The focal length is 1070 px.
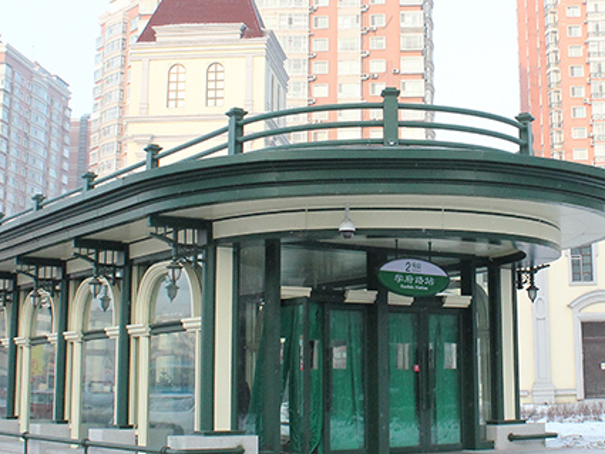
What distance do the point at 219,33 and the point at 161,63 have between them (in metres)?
2.63

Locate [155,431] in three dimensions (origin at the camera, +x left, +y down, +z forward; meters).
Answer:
(1.96, 2.73, 14.57)

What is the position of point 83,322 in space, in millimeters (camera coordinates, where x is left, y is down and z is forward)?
(3462, 1496, 17124)

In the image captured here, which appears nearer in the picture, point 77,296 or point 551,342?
point 77,296

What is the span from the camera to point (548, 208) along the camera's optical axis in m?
13.2

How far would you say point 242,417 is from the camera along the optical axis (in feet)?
45.1

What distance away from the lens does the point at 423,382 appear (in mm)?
15129

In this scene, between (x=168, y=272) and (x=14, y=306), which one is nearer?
(x=168, y=272)

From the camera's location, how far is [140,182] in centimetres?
1306

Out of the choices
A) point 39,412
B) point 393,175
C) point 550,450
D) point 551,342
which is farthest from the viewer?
point 551,342

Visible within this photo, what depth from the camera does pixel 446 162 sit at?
11899 millimetres

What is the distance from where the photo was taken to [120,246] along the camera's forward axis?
609 inches

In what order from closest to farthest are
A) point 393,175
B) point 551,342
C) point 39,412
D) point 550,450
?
1. point 393,175
2. point 550,450
3. point 39,412
4. point 551,342

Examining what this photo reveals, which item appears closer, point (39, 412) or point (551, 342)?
point (39, 412)

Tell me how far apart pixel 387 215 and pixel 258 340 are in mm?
2397

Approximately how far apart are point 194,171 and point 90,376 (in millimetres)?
5547

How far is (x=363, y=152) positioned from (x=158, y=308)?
175 inches

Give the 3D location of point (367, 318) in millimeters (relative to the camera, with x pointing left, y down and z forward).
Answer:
(-894, 1235, 14636)

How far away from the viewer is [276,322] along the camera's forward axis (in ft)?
44.5

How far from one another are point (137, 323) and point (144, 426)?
55.5 inches

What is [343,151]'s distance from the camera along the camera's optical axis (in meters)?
11.8

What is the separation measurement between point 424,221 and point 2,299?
10555mm

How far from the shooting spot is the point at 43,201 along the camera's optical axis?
1812cm
